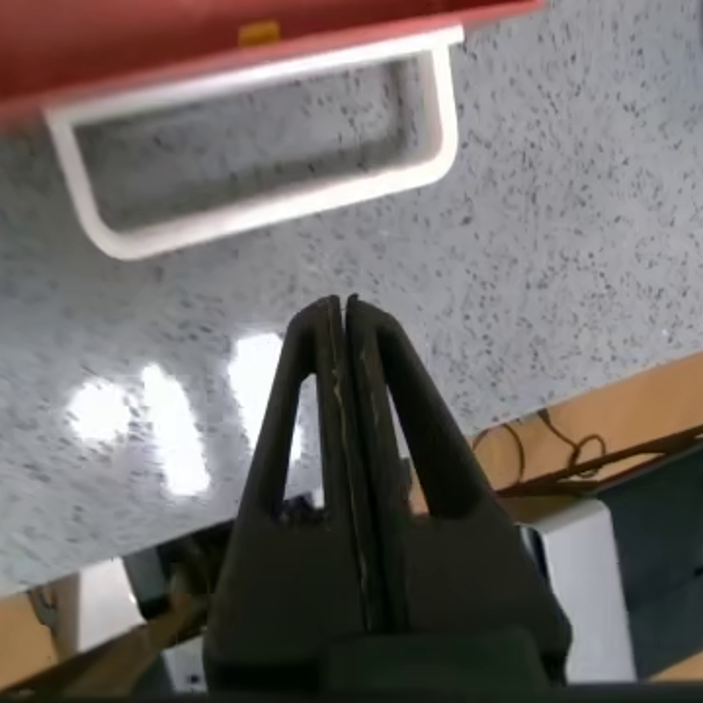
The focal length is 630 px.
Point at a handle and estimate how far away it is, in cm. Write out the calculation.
Location: (303, 198)
Edges: (69, 189), (453, 105)
Span in pixels = √((453 − 69)² + (189 − 105)²) = 393 px
Actual span ≈ 14.7 cm
Distance from the camera = focal length × actual span ÷ span in pixels = 630 × 14.7 ÷ 393 = 23.6 cm
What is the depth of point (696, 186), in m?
0.334
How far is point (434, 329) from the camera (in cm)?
30.4
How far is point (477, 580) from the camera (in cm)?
7.2
